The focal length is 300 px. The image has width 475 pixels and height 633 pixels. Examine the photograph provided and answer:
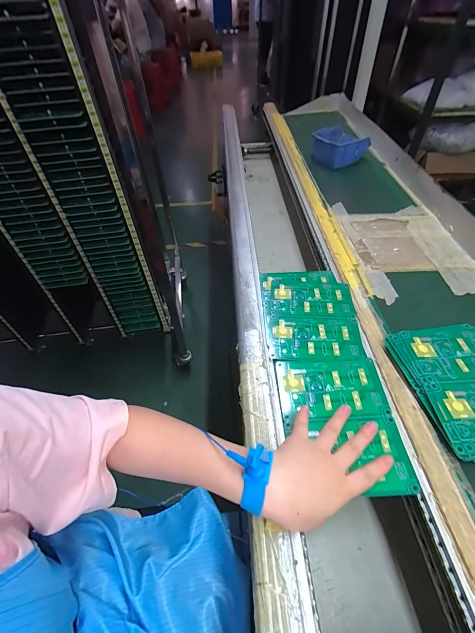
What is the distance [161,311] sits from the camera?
1.08 metres

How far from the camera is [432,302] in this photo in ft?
1.64

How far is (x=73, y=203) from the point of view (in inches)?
30.06

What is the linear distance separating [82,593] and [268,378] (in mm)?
327

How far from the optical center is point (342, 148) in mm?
817

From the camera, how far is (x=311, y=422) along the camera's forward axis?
1.226 ft

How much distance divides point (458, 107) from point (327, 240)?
1770mm

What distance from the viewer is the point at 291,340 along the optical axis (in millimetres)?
455

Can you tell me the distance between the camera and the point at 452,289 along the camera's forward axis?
0.53 metres

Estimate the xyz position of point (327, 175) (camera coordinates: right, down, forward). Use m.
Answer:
(0.253, -0.399, 0.854)

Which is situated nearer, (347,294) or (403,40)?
(347,294)

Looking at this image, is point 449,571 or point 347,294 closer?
point 449,571

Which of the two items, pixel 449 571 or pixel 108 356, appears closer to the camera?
pixel 449 571

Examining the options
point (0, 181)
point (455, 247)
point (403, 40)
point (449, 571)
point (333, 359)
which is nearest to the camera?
point (449, 571)

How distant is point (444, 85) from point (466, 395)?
1.98m

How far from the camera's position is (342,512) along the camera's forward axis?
40.2cm

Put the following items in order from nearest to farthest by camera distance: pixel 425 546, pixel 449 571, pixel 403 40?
pixel 449 571 → pixel 425 546 → pixel 403 40

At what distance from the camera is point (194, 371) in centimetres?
152.4

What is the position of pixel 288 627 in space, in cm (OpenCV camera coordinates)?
(4.3, 26.1, 25.3)

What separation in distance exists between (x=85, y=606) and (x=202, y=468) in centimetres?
22.3

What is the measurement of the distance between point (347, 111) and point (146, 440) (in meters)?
1.31

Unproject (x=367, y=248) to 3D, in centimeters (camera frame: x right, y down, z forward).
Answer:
(26.2, -13.6, 60.8)

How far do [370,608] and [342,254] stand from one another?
0.52 m
